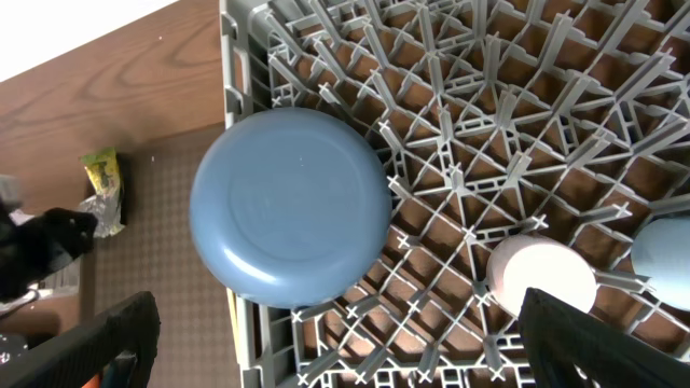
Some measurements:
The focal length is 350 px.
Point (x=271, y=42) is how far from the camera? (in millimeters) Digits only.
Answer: 469
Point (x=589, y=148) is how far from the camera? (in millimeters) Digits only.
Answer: 281
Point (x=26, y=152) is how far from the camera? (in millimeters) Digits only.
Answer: 638
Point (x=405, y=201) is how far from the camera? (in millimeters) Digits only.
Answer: 385
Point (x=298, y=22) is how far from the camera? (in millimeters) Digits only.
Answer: 460
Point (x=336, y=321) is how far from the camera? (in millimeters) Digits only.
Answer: 392
